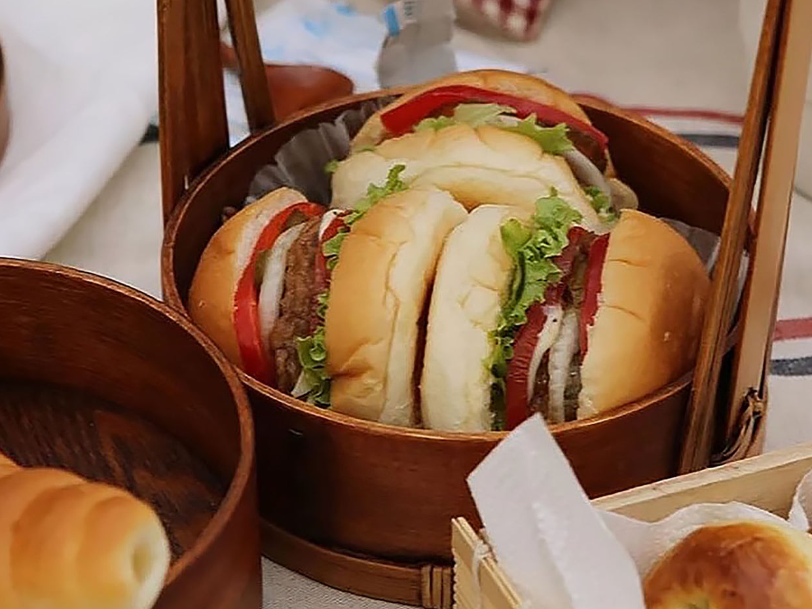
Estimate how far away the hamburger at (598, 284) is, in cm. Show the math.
Opposite edges: (426, 320), (702, 320)
Actual span ≈ 9.8 cm
Apparent span = 702 - 426 = 276 px
Focal length ≈ 2560 px
Distance = focal length × actual span / apparent span = 2560 × 9.8 / 276 = 90.9 cm
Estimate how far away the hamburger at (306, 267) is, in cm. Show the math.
Opposite edges: (187, 302), (427, 302)
Actual span ≈ 8.7 cm
Apparent span = 427 - 187 = 240 px
Distance = focal length × actual span / apparent span = 2560 × 8.7 / 240 = 92.8 cm
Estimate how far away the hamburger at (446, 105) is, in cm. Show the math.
Opposite edges: (330, 189), (632, 194)
Actual span ≈ 11.7 cm
Apparent span = √((632 - 330)² + (194 - 189)²) = 302 px
Distance = focal length × actual span / apparent span = 2560 × 11.7 / 302 = 99.2 cm
